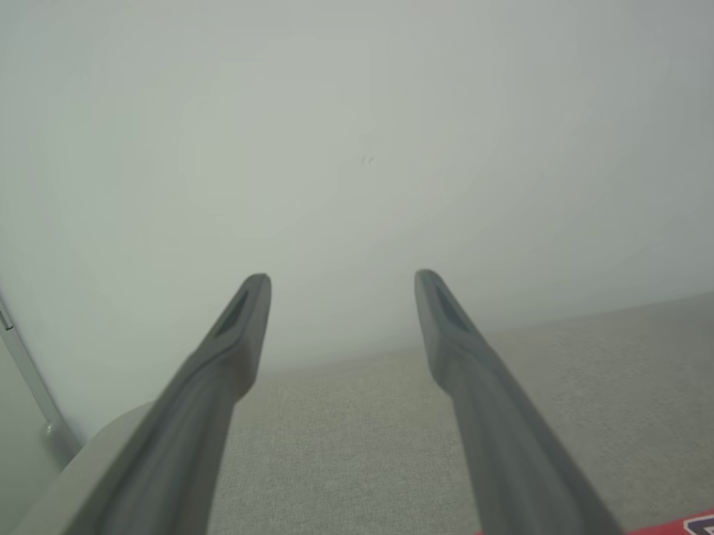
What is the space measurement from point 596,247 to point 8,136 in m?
0.985

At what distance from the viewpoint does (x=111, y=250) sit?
0.604 m

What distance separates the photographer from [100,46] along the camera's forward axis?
50.5 cm

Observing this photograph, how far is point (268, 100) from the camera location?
21.32 inches

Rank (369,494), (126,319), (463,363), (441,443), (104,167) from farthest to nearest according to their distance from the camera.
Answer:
(126,319) > (104,167) > (441,443) > (369,494) > (463,363)

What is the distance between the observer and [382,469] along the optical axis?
1.018ft

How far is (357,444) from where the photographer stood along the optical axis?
34.1 cm

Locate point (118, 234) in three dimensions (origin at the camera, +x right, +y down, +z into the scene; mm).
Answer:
(-390, -55, 596)

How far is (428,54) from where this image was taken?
53.3 centimetres

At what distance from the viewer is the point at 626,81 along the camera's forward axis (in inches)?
21.92

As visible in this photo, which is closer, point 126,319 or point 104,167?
point 104,167

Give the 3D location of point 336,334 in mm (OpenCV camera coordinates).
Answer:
(-36, 122, 673)

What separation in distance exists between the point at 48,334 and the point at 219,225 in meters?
0.386

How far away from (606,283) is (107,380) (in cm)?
95.3

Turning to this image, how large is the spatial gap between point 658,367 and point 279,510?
0.385m

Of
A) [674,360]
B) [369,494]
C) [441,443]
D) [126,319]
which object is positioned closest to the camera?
[369,494]

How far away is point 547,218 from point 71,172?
30.73 inches

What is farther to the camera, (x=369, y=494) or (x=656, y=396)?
(x=656, y=396)

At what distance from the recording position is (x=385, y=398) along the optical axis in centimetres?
40.1

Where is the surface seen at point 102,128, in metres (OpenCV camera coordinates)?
(-0.386, -0.211, 0.541)

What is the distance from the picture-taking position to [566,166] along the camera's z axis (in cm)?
59.5

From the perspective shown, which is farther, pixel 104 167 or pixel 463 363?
pixel 104 167

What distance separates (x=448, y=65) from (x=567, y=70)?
0.632ft
